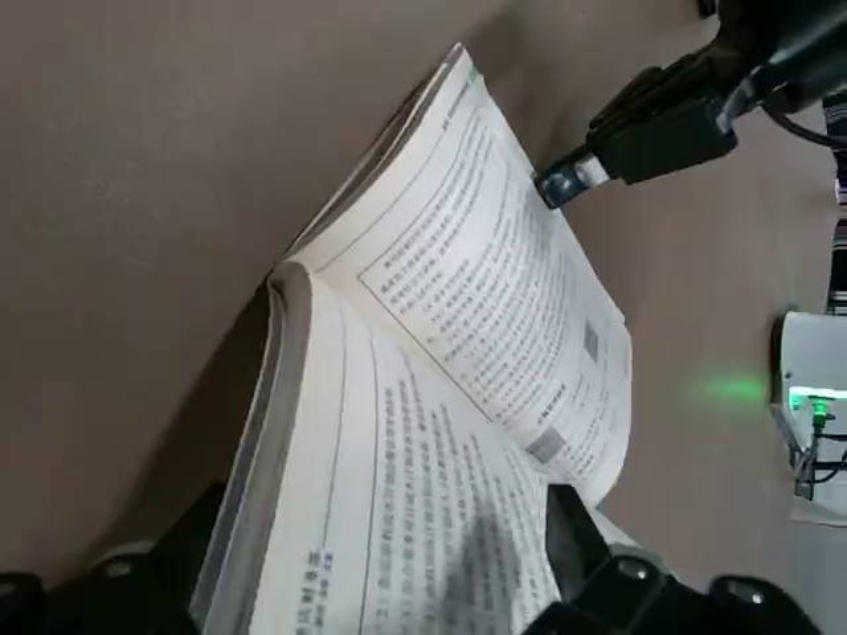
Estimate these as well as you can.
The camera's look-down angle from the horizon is 47 degrees.
